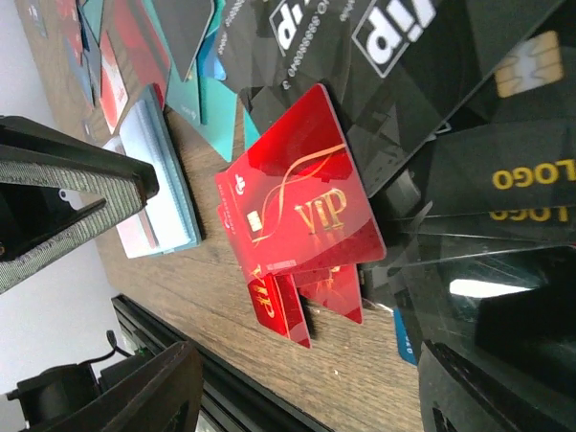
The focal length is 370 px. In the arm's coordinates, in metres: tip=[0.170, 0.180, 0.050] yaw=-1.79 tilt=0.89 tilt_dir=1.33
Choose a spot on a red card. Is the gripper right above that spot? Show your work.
Red card: pixel (337, 292)
Where the gripper would land: (401, 311)
Offset right in the image ~ -0.027 m
Offset up in the image ~ -0.007 m, ignoring height (the point only appears above the landing spot because of the viewpoint)
Image right, in the arm's axes = (cos(yaw), sin(yaw)) = (cos(-1.79), sin(-1.79)) = (-0.217, -0.976)
Image up, in the arm's axes = (-sin(yaw), cos(yaw)) = (0.976, -0.217)
Move = offset right * image right + offset up * image up = -0.027 * (-0.217, -0.976) + (-0.007) * (0.976, -0.217) = (-0.001, 0.028) m
New position = tip + move = (0.170, 0.180) + (-0.001, 0.028) = (0.169, 0.208) m
Length of the move = sqrt((-0.001)**2 + 0.028**2) = 0.028 m
Lined up (within 0.02 m)? 0.028 >= 0.02, so no
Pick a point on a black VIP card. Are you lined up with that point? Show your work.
Black VIP card: pixel (398, 62)
Where the gripper would land: (401, 311)
Offset right in the image ~ -0.005 m
Offset up in the image ~ 0.070 m
Image right, in the arm's axes = (cos(yaw), sin(yaw)) = (cos(-1.79), sin(-1.79)) = (-0.217, -0.976)
Image up, in the arm's axes = (-sin(yaw), cos(yaw)) = (0.976, -0.217)
Move = offset right * image right + offset up * image up = -0.005 * (-0.217, -0.976) + 0.070 * (0.976, -0.217) = (0.069, -0.010) m
New position = tip + move = (0.170, 0.180) + (0.069, -0.010) = (0.239, 0.170) m
Length of the move = sqrt(0.069**2 + (-0.010)**2) = 0.070 m
Lined up (within 0.02 m)? 0.070 >= 0.02, so no
